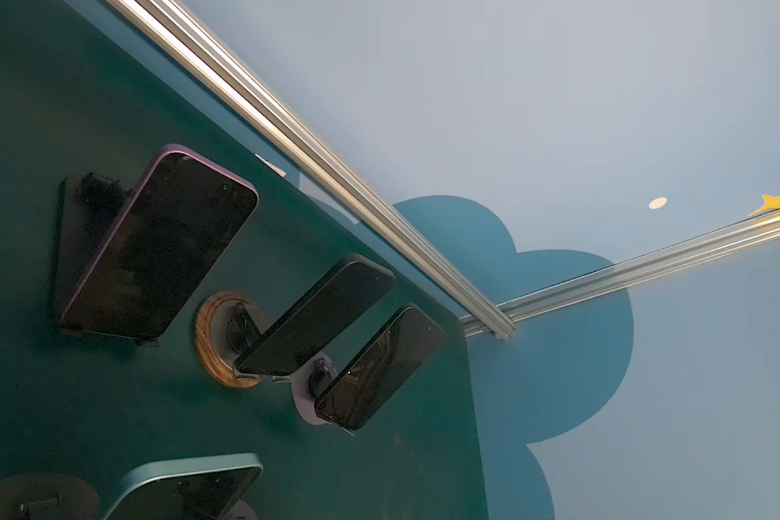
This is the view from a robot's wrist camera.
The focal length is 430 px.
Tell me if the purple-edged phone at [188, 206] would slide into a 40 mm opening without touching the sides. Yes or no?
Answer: No
